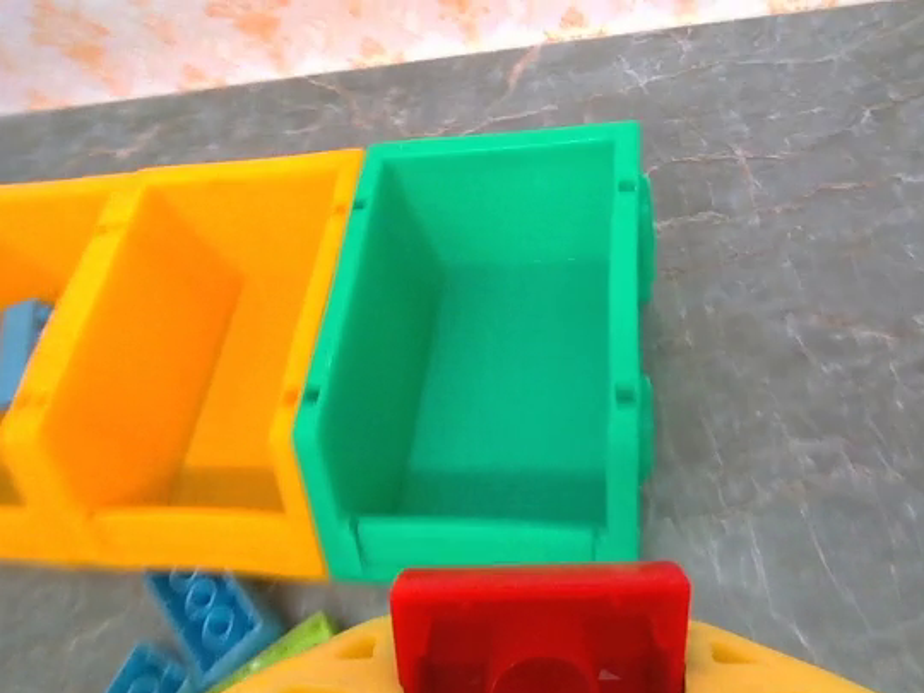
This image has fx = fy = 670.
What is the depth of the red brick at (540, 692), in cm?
7.0
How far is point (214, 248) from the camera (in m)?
0.348
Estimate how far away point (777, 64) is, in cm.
37.7
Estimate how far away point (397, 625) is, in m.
0.066
